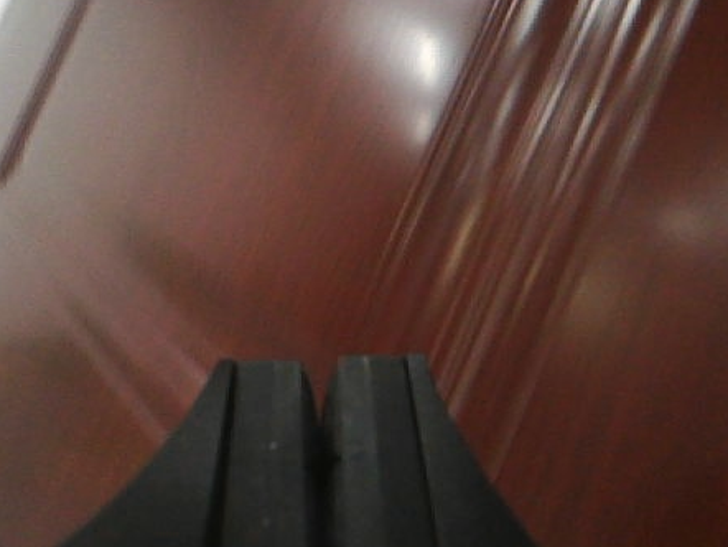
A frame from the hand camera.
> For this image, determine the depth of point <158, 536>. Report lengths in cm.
7.1 cm
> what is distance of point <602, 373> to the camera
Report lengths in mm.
153 mm
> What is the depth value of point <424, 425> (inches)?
3.7 in
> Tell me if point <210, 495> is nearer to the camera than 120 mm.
yes
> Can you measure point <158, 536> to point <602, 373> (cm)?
10.2 cm
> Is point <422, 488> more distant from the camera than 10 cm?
no
